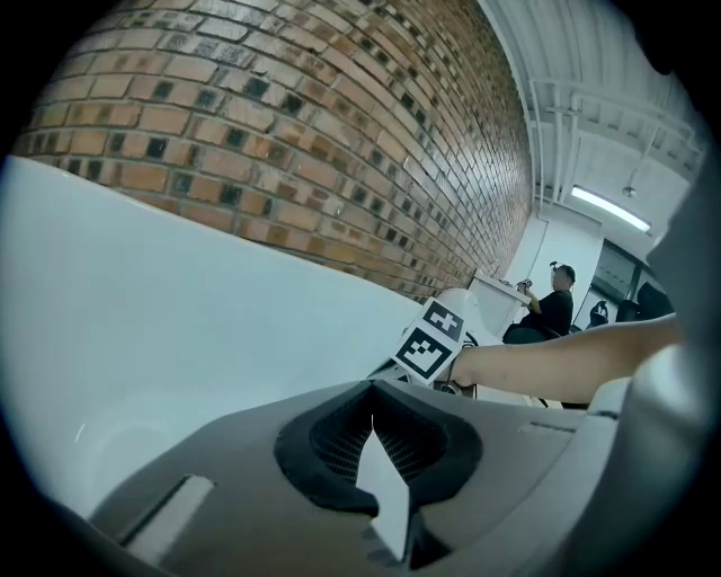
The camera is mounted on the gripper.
Q1. From the camera, how far is pixel 317,397?
A1. 3.1 inches

Q2. I'd like the distance from the camera to pixel 438,253.
A2. 32.0 inches

Q3. depth from camera for pixel 425,283
A3. 34.3 inches

